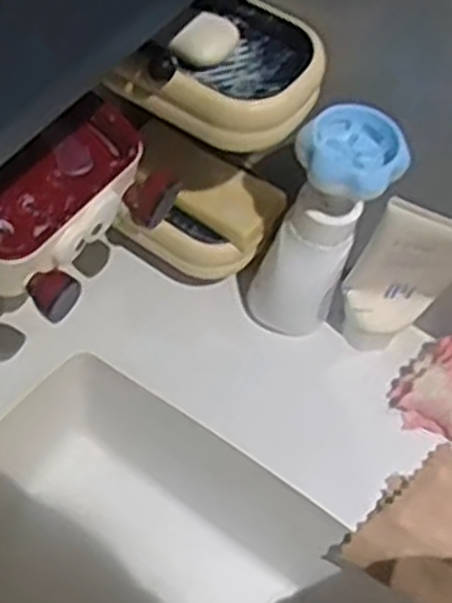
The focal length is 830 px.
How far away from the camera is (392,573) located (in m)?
0.610

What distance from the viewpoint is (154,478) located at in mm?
720

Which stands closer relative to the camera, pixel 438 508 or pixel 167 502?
pixel 438 508

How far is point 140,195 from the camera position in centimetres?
55.2

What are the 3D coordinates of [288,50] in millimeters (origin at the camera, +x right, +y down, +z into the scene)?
(39, -168, 606)

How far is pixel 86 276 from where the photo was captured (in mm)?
709

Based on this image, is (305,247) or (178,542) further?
(178,542)

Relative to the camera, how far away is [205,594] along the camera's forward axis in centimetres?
69.8

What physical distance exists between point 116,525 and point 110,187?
32.2 centimetres

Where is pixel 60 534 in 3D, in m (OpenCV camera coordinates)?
(-0.135, 0.191, 0.656)

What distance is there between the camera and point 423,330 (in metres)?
0.736

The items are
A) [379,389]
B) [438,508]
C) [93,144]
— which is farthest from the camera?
[379,389]

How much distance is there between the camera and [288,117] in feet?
1.894

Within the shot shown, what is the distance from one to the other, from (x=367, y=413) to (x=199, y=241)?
19.6 centimetres

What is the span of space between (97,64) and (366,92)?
0.221 meters

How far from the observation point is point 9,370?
654 millimetres

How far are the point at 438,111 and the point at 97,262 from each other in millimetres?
290

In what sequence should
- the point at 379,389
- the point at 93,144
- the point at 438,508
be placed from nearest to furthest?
the point at 93,144, the point at 438,508, the point at 379,389

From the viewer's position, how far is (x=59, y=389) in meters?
0.707

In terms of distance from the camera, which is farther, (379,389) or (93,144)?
(379,389)

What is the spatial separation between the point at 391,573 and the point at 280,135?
0.320 metres

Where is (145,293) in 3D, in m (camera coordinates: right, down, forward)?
(-0.069, -0.006, 0.713)

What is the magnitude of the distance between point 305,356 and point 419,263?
12.5 cm
